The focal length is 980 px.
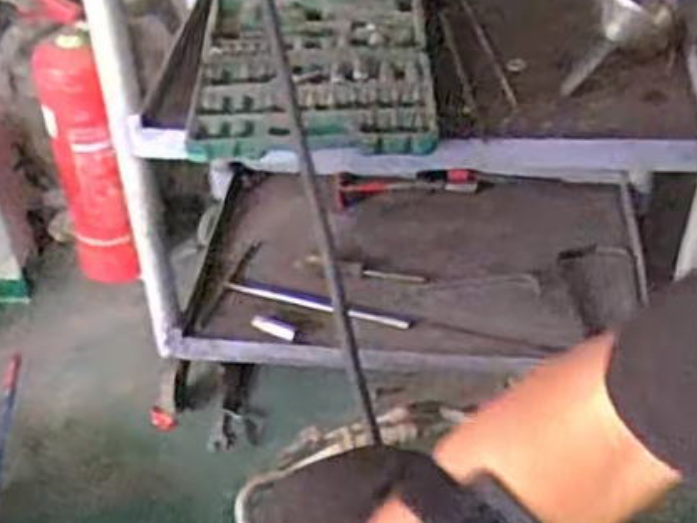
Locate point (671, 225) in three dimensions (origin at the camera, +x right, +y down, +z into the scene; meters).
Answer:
(0.479, -0.053, 1.494)

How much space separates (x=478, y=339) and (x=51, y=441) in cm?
62.1

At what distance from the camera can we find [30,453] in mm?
1334

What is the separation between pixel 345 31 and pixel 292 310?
0.389 meters

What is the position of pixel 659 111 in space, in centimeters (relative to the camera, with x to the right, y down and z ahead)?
(37.9, -18.3, 123.1)

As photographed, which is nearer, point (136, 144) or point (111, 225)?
point (136, 144)

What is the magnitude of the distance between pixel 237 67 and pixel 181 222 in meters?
0.551

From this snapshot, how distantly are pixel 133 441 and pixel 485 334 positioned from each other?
0.523 metres

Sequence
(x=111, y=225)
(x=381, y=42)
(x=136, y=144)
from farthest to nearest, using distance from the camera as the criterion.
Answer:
(x=111, y=225) > (x=381, y=42) > (x=136, y=144)

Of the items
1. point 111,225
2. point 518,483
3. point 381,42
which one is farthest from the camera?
point 111,225

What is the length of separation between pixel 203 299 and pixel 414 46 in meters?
0.449

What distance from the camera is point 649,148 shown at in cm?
109.9

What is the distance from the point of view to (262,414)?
4.549 feet

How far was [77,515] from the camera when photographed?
125.6cm

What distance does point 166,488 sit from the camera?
1315 mm

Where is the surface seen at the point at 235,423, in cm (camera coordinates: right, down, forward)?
(-16.0, 22.9, 137.2)

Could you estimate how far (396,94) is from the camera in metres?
1.164

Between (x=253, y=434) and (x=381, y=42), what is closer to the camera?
(x=381, y=42)

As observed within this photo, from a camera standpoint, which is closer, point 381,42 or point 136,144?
point 136,144

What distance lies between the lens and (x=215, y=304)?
1.369 meters

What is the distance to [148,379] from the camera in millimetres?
1480

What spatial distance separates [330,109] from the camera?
112.6cm

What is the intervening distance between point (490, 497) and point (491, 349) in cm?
102.0
